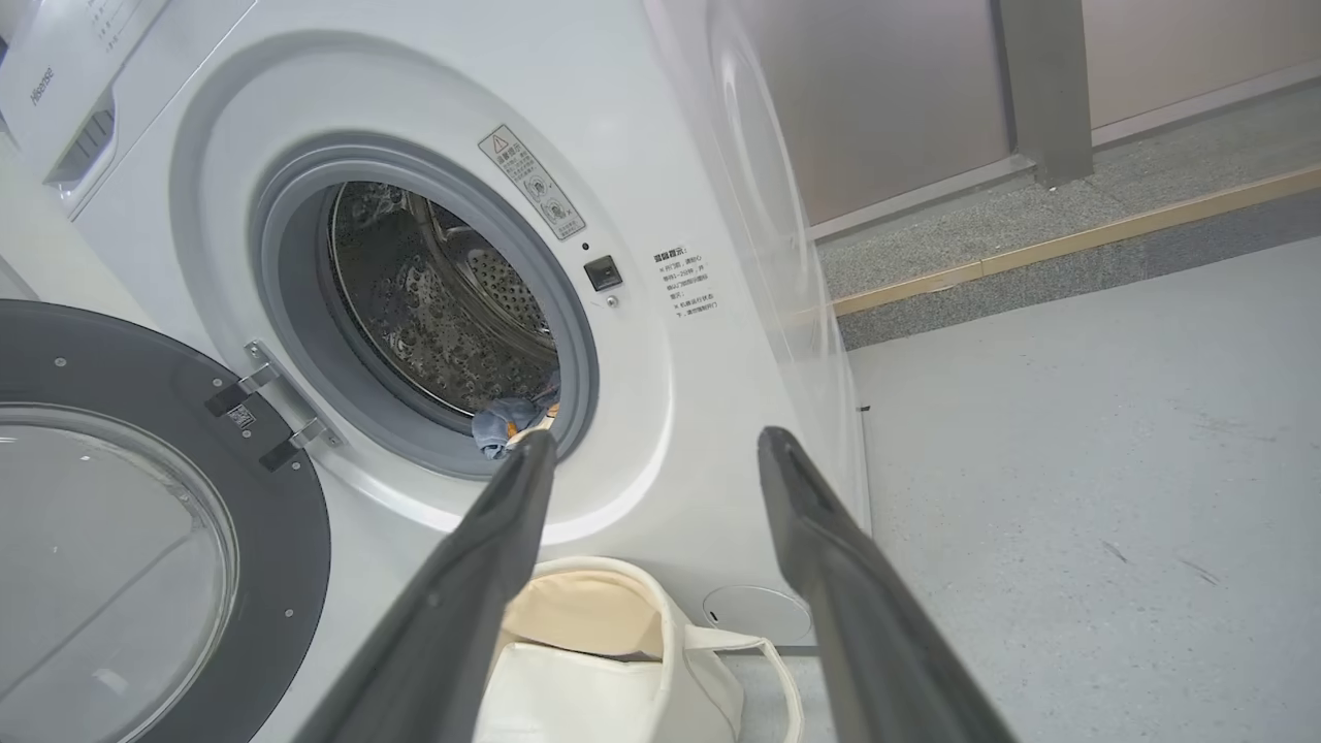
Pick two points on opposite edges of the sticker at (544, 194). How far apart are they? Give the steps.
True size ≈ 8.3 cm
Endpoints: (491, 134), (577, 232)
Size in pixels = √((577 − 491)² + (232 − 134)²) = 130 px
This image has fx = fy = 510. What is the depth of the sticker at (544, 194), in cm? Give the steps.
Distance = focal length × true size ÷ size in pixels = 510 × 8.3 ÷ 130 = 32.6 cm
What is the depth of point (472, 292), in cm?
82.5
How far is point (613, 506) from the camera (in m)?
0.503
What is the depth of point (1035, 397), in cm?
72.6
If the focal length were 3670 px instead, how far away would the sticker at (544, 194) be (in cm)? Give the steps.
Distance = focal length × true size ÷ size in pixels = 3670 × 8.3 ÷ 130 = 234.3 cm
